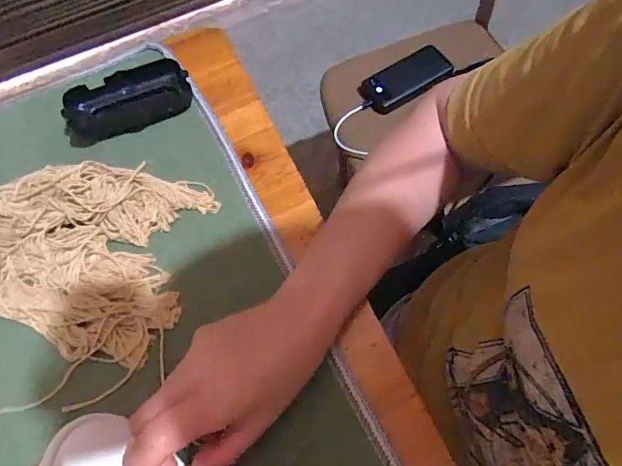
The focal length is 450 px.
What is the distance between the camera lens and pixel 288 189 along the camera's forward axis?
1.305 ft

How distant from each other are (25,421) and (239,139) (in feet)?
0.915

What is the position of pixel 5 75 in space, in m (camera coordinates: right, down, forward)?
(-0.982, -0.507, 1.451)

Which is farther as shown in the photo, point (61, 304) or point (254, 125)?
point (254, 125)

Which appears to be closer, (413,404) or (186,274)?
(413,404)

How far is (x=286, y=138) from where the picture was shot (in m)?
1.351

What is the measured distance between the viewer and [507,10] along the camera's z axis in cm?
146.9

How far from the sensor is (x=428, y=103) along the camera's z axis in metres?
0.368

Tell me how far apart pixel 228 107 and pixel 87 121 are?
0.419 ft

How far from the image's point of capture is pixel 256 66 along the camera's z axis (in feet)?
4.958

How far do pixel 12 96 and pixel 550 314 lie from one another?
1.701 m

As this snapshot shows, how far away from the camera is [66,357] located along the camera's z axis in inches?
13.06

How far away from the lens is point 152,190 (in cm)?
37.4

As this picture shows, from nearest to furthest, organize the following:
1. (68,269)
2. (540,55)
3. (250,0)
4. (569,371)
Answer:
(569,371), (540,55), (68,269), (250,0)

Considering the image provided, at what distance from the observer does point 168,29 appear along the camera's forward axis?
1.559 m

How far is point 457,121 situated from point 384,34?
1.301 meters

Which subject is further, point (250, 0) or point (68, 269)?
point (250, 0)

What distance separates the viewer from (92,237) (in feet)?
1.195

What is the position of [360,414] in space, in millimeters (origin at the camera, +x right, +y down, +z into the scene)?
(34, 125, 309)

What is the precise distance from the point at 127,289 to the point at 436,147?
0.263 meters

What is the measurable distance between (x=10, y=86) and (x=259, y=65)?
2.641 feet

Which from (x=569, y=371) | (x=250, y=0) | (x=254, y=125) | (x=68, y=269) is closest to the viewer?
(x=569, y=371)

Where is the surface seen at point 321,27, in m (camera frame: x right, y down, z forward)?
(0.035, -0.689, 1.509)
